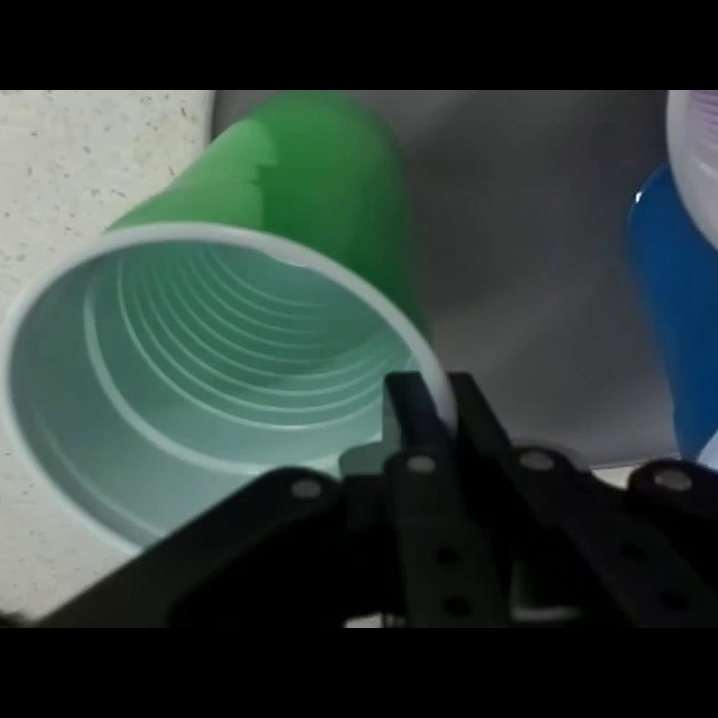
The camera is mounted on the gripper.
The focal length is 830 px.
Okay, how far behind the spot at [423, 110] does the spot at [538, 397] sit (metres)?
0.075 m

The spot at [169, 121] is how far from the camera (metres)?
0.272 m

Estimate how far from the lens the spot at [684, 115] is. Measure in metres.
0.147 m

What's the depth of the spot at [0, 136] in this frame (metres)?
0.274 m

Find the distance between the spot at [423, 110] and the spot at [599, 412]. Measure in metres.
0.150 m

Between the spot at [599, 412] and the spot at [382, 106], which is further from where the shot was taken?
The spot at [599, 412]

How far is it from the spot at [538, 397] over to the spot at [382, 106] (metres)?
0.140 m

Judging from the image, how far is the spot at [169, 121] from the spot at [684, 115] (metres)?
0.177 m

